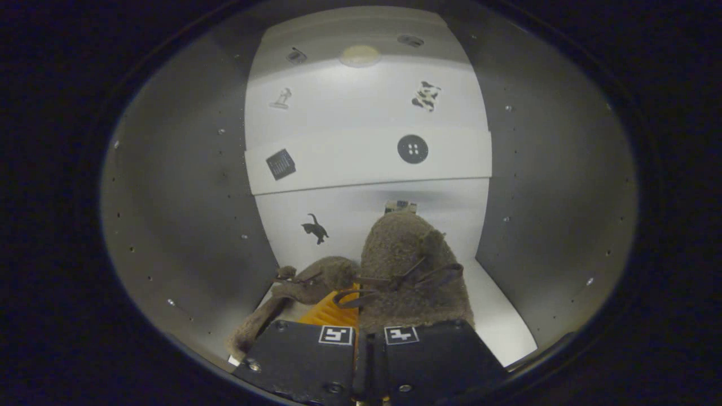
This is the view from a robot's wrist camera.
(1) Could you work out the distance between the surface at 286,255 and the back panel @ 366,152?
1) 0.13 metres
2) 0.09 metres
3) 0.31 metres
4) 0.20 metres
Solution: 4
(2) Could you work out the distance between the surface at 489,134 and the surface at 351,117?
1) 0.27 metres
2) 0.61 metres
3) 0.40 metres
4) 0.18 metres
Solution: 4
(3) Could you work out the distance between the surface at 260,269 and the surface at 225,164?
1) 0.04 metres
2) 0.02 metres
3) 0.17 metres
4) 0.08 metres
Solution: 3
(4) Could you work out the distance between the surface at 311,107 and the surface at 291,150?
1) 0.06 metres
2) 0.09 metres
Solution: 1
(5) Compare the depth of the surface at 291,150 and the surface at 286,255; which is closer to the camera?
1) the surface at 291,150
2) the surface at 286,255
Solution: 1
